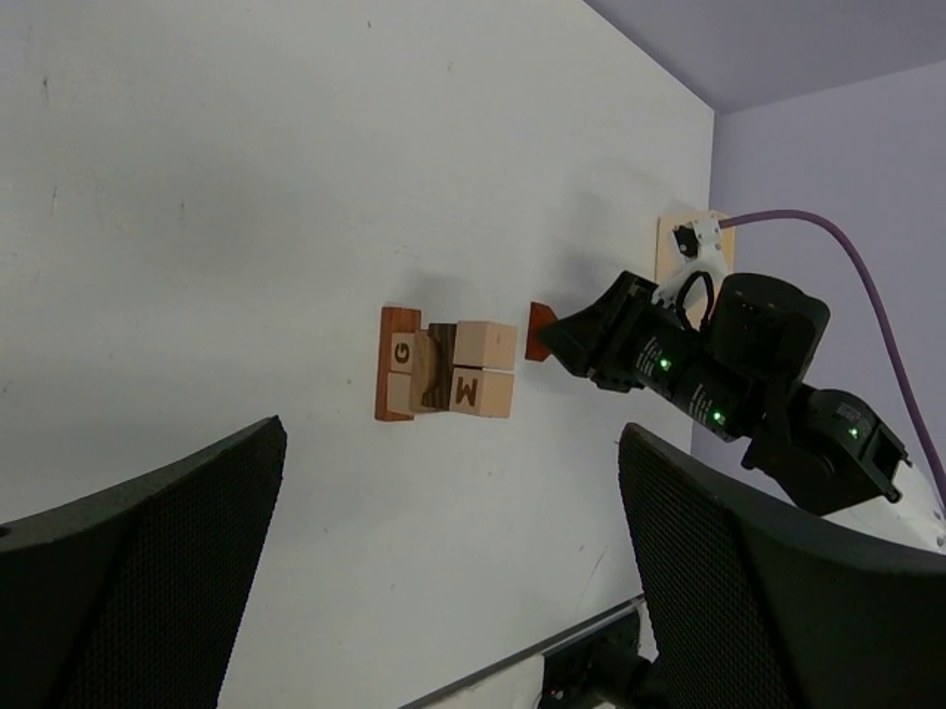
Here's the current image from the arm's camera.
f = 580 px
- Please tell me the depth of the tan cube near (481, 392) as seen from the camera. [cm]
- 37.4 centimetres
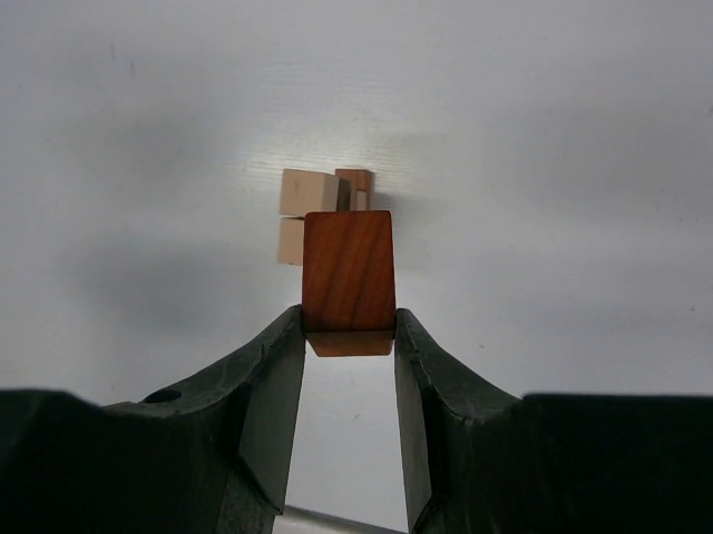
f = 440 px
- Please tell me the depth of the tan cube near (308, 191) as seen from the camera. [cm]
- 28.0 centimetres
